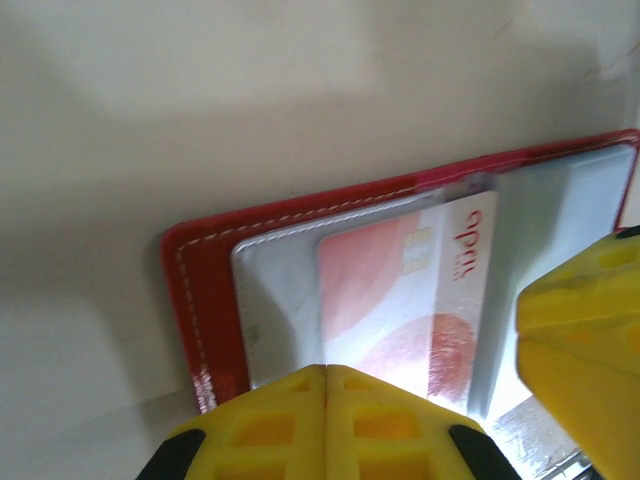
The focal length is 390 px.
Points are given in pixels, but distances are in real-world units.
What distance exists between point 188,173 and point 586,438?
9.9 cm

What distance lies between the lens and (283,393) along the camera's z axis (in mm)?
76

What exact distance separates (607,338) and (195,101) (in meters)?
0.09

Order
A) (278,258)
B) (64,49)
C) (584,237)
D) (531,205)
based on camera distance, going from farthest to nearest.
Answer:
(584,237) → (531,205) → (278,258) → (64,49)

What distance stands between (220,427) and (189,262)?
0.03 meters

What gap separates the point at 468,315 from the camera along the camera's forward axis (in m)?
0.12

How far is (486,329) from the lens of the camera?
0.410 feet

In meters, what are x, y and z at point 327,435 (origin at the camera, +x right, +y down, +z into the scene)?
(0.001, 0.031, 0.062)

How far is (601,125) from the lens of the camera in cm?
12.9

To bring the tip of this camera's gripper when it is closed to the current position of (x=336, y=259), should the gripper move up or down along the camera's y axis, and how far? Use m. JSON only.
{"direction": "up", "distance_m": 0.030}

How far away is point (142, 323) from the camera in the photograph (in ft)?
0.26

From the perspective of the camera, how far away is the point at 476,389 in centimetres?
13.6

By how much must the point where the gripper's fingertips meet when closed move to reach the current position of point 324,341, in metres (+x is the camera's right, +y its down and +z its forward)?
(-0.001, -0.010, 0.001)

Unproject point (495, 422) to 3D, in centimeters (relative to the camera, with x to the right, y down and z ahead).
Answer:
(7.7, 8.1, 17.2)

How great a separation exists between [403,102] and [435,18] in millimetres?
19

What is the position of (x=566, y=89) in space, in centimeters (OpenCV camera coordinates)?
(7.2, -4.4, 11.4)

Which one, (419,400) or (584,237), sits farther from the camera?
(584,237)

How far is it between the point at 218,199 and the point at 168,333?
0.03 m

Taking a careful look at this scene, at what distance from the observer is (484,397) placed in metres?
0.14

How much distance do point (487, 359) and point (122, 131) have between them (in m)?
0.12

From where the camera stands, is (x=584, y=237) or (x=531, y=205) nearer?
(x=531, y=205)

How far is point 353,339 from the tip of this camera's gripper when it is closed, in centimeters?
1.3

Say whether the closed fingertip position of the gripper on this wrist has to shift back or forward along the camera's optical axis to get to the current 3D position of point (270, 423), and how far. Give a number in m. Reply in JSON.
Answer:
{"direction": "back", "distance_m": 0.021}

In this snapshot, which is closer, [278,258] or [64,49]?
[64,49]

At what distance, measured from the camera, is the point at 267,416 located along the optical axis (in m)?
0.07

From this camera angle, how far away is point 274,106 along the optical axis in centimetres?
7.6

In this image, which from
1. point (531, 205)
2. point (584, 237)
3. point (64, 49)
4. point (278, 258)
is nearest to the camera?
point (64, 49)
